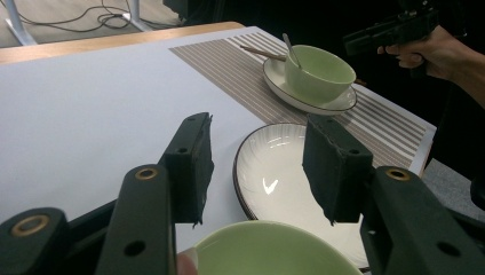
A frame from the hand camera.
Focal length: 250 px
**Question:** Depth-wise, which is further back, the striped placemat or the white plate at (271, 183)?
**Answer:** The striped placemat

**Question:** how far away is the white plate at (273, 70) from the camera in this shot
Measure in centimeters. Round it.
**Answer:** About 47 centimeters

